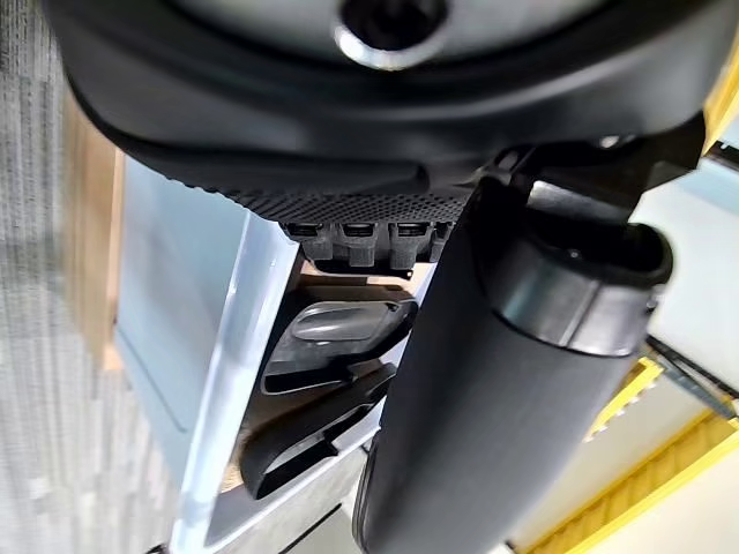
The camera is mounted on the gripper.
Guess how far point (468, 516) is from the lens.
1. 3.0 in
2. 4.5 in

1.

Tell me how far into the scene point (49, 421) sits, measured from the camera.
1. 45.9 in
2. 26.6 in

2.

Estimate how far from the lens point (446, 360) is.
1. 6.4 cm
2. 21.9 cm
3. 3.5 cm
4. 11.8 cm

1.

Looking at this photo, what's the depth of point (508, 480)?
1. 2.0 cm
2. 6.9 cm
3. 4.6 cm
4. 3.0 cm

2.

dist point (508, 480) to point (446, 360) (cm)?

2.8 cm

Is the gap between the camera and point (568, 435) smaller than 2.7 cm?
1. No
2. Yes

1.

